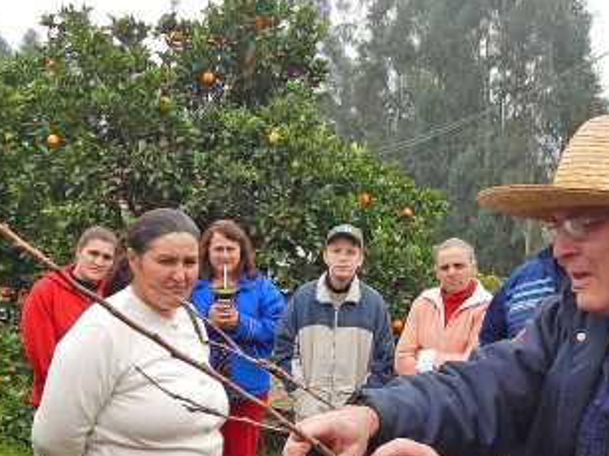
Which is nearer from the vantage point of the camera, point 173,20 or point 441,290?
point 441,290

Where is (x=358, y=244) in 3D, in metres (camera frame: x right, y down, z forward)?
(0.34, 0.11, 4.78)

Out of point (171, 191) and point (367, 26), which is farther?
point (367, 26)

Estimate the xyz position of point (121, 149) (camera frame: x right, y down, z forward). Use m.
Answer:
(-1.60, -0.68, 6.84)

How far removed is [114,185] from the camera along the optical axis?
22.7 feet

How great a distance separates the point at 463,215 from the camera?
27.7m

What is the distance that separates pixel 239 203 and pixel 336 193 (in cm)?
88

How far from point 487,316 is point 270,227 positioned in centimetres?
314

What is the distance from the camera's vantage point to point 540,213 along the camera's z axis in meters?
1.92

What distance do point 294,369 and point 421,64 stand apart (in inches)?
1133

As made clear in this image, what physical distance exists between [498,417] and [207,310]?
10.5 ft

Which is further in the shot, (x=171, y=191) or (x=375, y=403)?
(x=171, y=191)

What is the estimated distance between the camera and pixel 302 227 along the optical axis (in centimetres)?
668

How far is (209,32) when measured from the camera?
7346mm

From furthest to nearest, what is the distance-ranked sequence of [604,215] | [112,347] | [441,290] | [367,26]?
[367,26] → [441,290] → [112,347] → [604,215]

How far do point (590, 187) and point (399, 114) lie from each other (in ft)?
105

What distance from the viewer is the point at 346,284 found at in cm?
473

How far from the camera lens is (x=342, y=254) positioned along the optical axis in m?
4.70

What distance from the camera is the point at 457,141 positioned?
96.9 ft

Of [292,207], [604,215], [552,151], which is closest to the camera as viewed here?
[604,215]

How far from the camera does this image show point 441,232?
27619mm

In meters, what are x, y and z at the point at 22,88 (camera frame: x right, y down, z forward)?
(-2.88, -1.41, 8.08)

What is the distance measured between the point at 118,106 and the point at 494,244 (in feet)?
70.4
